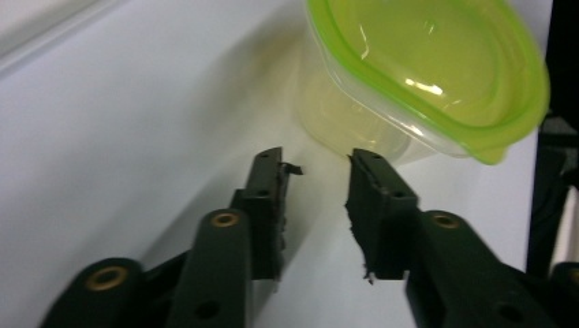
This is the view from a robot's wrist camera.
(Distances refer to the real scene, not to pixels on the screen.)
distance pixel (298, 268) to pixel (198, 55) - 4.4 inches
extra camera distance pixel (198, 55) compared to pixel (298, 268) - 1.1 inches
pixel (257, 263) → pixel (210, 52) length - 4.5 inches
